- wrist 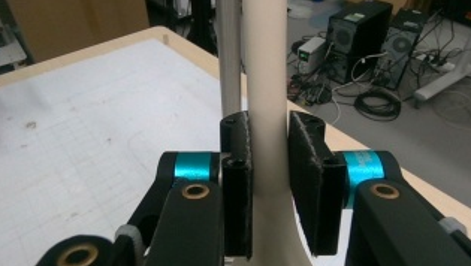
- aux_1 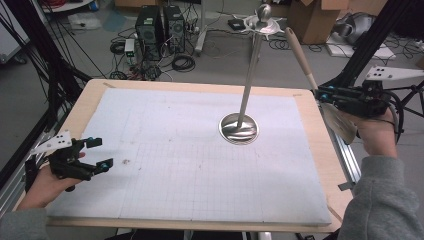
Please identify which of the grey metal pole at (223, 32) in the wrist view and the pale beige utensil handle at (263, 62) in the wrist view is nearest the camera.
pale beige utensil handle
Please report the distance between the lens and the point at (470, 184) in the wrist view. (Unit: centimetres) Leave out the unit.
127.9
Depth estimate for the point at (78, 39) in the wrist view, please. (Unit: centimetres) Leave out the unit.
192.4
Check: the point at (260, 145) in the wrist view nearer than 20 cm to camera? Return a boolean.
true
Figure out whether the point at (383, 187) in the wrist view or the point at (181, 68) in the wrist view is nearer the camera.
point at (383, 187) in the wrist view
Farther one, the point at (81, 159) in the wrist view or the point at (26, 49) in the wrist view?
point at (26, 49) in the wrist view
